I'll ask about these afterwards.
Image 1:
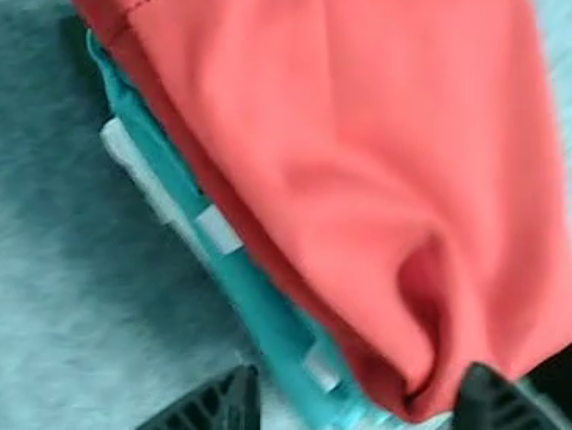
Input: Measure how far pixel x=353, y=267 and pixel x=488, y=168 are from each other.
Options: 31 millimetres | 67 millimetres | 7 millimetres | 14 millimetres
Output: 67 millimetres
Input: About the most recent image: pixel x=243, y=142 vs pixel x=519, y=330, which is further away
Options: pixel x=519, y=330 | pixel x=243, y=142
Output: pixel x=519, y=330
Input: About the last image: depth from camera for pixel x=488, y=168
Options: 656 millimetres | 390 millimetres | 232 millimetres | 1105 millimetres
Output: 232 millimetres
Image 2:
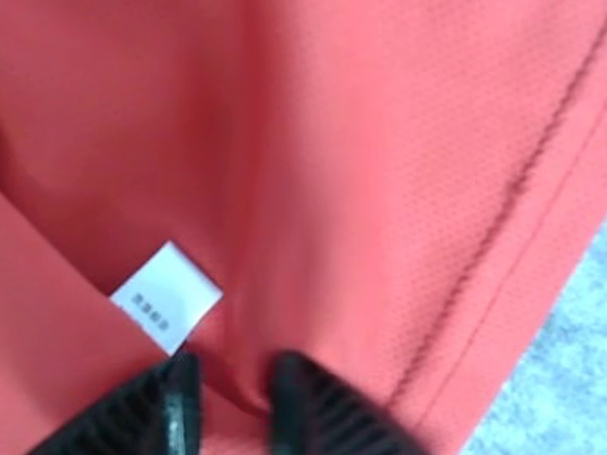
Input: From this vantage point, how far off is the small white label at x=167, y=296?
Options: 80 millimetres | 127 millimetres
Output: 127 millimetres
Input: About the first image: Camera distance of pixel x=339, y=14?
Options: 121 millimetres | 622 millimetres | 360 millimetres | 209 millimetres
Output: 209 millimetres
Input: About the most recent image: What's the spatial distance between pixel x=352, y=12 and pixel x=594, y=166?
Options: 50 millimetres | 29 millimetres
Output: 50 millimetres
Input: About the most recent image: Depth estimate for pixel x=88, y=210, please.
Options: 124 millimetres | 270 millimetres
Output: 124 millimetres
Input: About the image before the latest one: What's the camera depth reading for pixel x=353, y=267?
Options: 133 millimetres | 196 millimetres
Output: 196 millimetres
